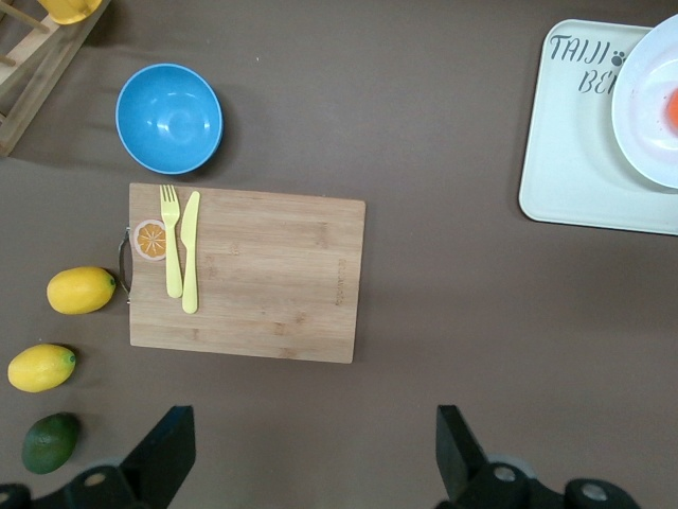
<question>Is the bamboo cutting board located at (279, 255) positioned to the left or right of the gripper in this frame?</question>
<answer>It's left for the bamboo cutting board located at (279, 255).</answer>
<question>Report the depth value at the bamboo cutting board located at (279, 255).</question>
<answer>Roughly 0.578 m from the viewpoint.</answer>
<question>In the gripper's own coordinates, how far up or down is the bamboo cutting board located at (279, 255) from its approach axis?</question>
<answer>Roughly 0.031 m up.</answer>
